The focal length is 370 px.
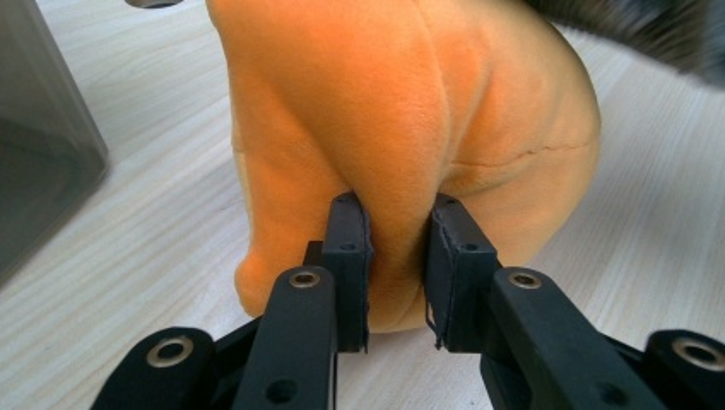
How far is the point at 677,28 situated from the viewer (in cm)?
11.9

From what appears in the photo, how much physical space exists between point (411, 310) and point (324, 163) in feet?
0.157

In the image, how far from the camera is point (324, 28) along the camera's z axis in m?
0.079

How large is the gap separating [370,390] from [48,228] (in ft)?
0.512

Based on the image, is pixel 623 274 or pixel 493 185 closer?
pixel 493 185

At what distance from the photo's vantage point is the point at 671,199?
202mm

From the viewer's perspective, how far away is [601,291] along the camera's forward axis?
16.6cm

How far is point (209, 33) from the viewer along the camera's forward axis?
0.896ft

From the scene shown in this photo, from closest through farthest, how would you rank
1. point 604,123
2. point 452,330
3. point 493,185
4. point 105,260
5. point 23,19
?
point 452,330, point 493,185, point 23,19, point 105,260, point 604,123

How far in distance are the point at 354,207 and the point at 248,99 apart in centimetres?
3.7

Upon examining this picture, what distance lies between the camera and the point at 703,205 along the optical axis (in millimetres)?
201

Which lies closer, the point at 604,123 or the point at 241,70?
the point at 241,70

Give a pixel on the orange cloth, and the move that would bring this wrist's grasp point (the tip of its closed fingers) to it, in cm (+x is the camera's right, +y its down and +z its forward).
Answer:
(402, 128), offset (-0.1, -2.4, -3.1)

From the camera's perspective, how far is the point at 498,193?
0.104m

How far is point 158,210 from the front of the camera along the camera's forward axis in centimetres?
17.5

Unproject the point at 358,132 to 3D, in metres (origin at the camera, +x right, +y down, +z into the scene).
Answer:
(-0.001, -0.017, 0.085)

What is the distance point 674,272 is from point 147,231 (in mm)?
246

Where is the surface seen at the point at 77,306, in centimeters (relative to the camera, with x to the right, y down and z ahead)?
(-11.3, 4.0, 14.6)
